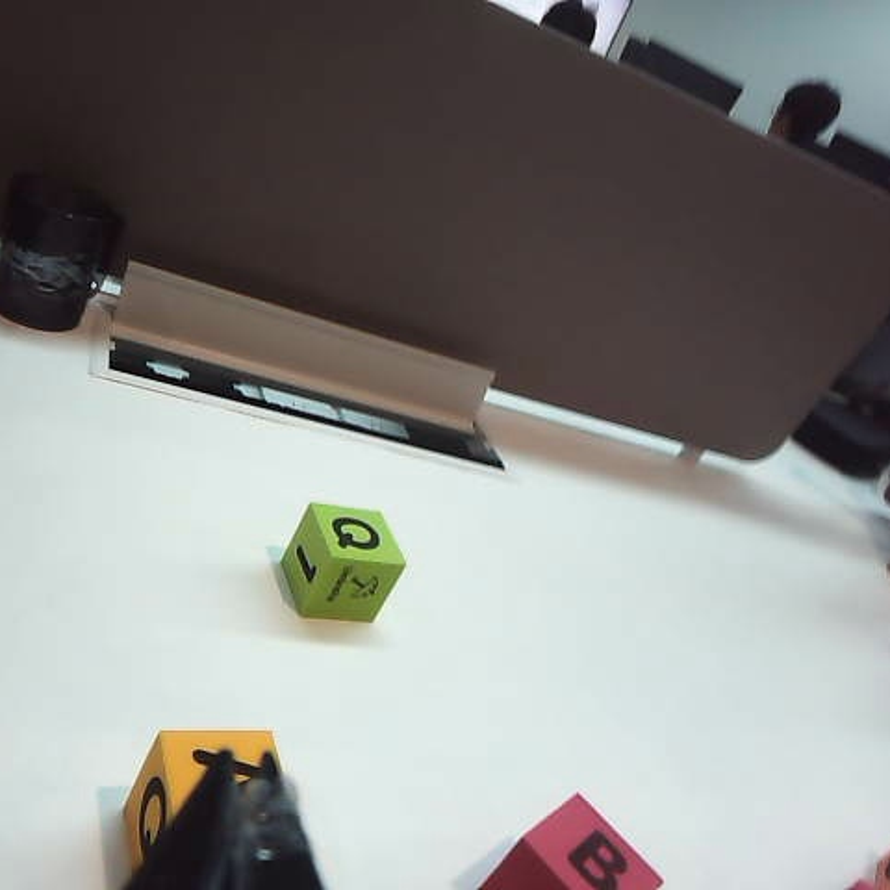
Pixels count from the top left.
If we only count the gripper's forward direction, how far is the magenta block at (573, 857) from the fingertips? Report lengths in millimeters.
170 mm
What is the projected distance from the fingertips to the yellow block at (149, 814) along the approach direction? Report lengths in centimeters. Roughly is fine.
15 cm
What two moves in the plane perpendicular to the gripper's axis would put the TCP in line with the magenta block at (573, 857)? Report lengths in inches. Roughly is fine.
right by 5 in; down by 10 in
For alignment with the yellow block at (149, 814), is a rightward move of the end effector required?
no
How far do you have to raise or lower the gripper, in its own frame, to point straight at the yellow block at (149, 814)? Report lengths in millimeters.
down by 207 mm
